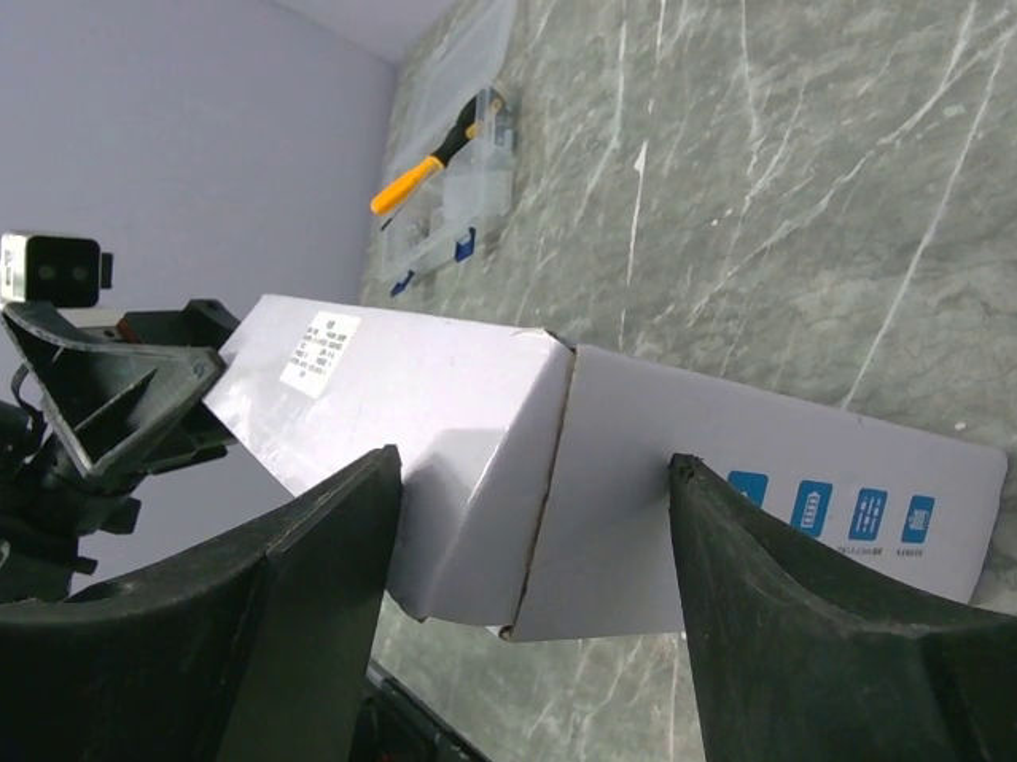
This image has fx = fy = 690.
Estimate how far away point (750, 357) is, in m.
0.360
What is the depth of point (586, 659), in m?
0.418
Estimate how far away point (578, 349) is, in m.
0.134
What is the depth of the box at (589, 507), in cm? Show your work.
True span ≈ 5.9 cm
Edge pixels: (559, 639), (624, 357)
Span in the image = √((624 - 559)² + (639 - 357)²) = 289 px
Depth = focal length · true span / span in the image = 690 · 5.9 / 289 = 14.1 cm
